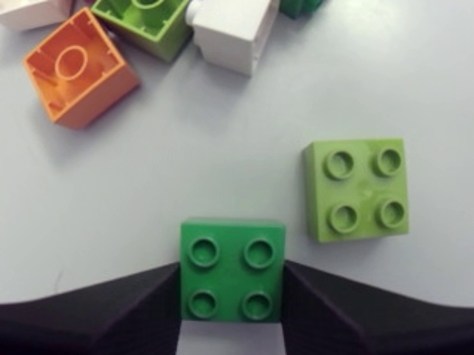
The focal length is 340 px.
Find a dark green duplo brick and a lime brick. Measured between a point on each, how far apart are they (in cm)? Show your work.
Dark green duplo brick: at (232, 268), depth ≈ 10.2 cm
Lime brick: at (357, 189), depth ≈ 9.8 cm
Gap across the image ≈ 4.5 cm
Depth gap = 10.2 - 9.8 = 0.4 cm
Total distance = sqrt(gap across the image^2 + depth gap^2) = sqrt(4.5^2 + 0.4^2) = 4.5 cm
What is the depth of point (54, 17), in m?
0.117
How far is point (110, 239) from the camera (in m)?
0.121
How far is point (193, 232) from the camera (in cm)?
10.3
